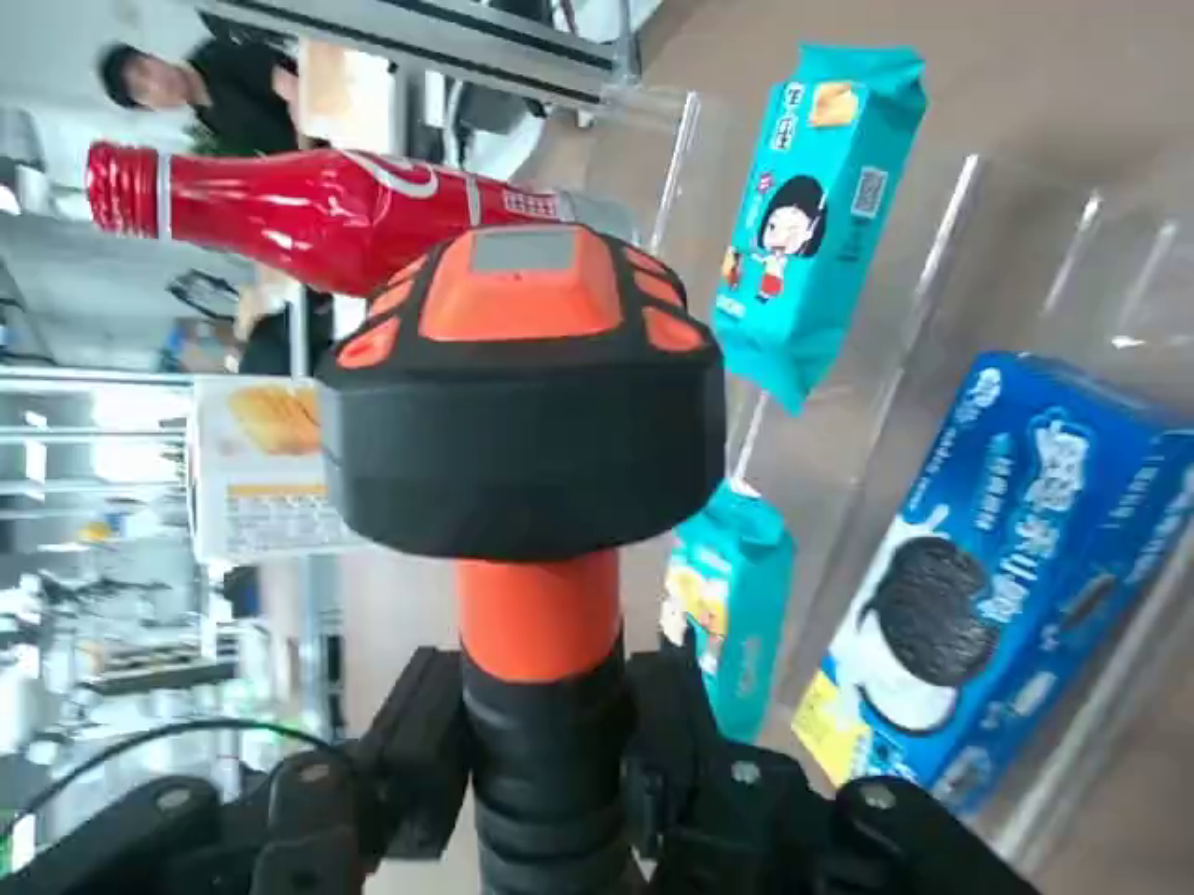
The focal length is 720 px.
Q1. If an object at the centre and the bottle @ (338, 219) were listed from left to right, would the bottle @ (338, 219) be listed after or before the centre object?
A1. before

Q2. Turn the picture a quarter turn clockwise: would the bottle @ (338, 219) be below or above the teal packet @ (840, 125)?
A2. above

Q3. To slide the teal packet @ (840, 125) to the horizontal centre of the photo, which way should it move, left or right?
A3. left

